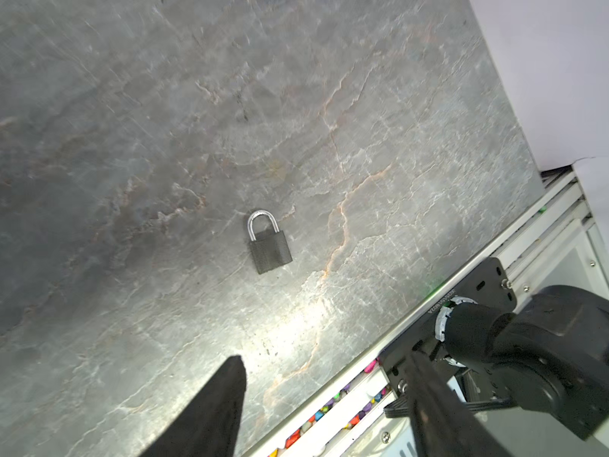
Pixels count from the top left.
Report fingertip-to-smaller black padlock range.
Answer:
14.0 cm.
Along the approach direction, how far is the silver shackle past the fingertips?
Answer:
15.4 cm.
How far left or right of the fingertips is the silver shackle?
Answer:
5.1 cm to the left.
